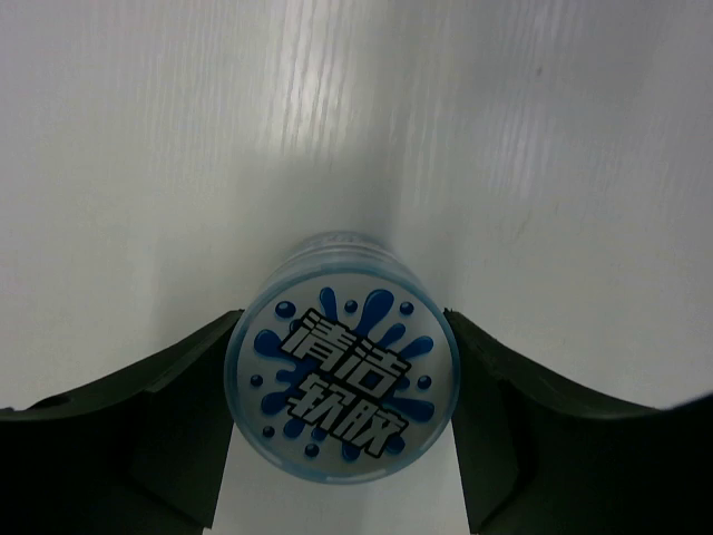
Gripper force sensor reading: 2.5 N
**Question:** Which object has the greater depth, the point at x=342, y=396 or the spot at pixel x=32, y=226? Reply in plain English.
**Answer:** The spot at pixel x=32, y=226, it's more distant.

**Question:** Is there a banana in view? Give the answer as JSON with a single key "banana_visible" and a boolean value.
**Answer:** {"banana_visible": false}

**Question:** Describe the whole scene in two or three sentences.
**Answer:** Two dark gripper fingers reach in from the lower left and right and hold a round container with a clear, bluish rim. Its top shows a blue splash design with white Chinese characters outlined in black. Behind it is a pale surface with faint streaky lines and a soft reflection of light.

**Question:** Any idea how far the spot at pixel x=32, y=226 is from the spot at pixel x=472, y=202? Reply in plain English.
**Answer:** They're about 0.178 metres apart.

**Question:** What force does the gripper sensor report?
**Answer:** 2.5 N

